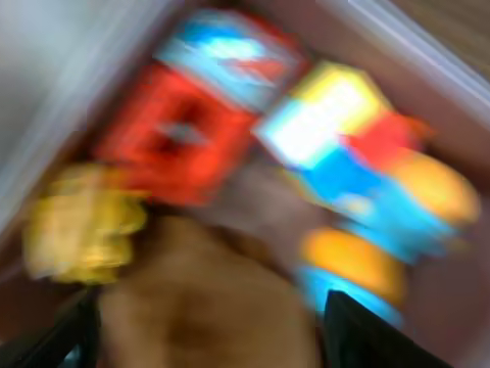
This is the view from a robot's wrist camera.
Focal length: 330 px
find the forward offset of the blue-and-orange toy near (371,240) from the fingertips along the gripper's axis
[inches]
Approx. 2.7 inches.

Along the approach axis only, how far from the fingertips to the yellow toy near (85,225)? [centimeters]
Approx. 5.2 centimeters.

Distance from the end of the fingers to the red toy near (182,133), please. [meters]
Approx. 0.082 meters.

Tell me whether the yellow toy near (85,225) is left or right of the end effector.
Left.

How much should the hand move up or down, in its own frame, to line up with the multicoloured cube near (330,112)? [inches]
Up: 1.5 inches.

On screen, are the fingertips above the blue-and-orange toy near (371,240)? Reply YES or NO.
NO.

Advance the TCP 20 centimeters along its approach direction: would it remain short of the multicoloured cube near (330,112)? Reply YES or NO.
NO.

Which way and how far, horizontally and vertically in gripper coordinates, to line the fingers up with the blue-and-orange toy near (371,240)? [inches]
Right: 3.1 inches; down: 1.0 inches.

